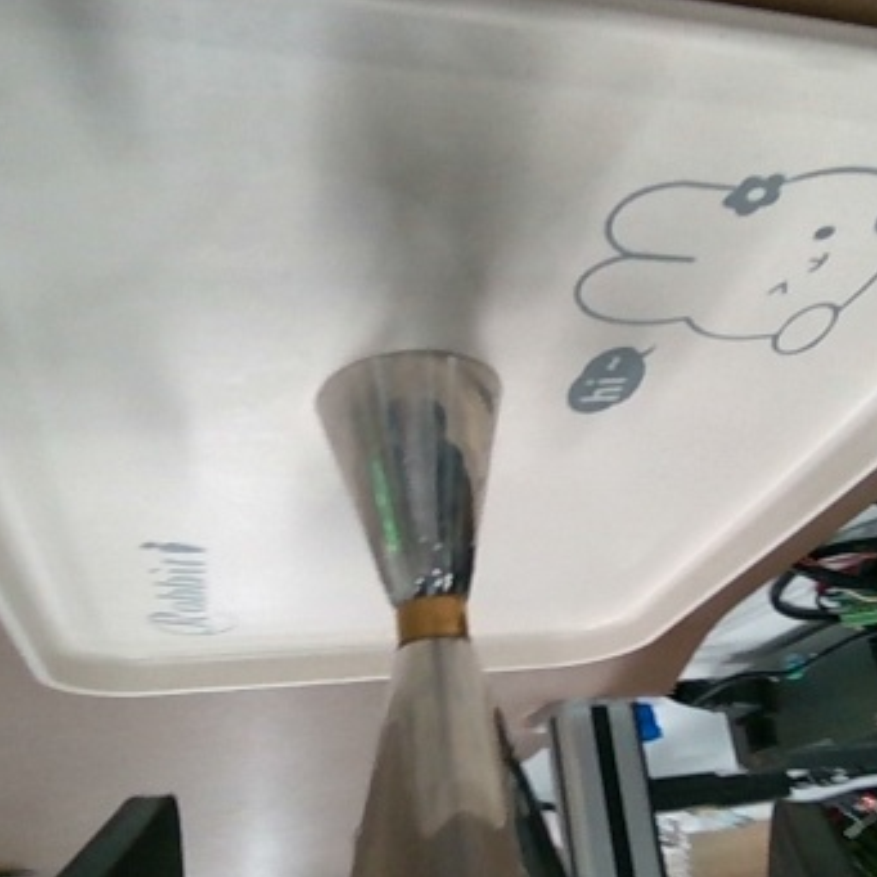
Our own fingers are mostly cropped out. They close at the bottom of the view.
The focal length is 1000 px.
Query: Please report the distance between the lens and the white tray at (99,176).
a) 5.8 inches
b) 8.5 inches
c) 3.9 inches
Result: a) 5.8 inches
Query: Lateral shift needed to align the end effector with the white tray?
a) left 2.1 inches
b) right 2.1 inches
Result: a) left 2.1 inches
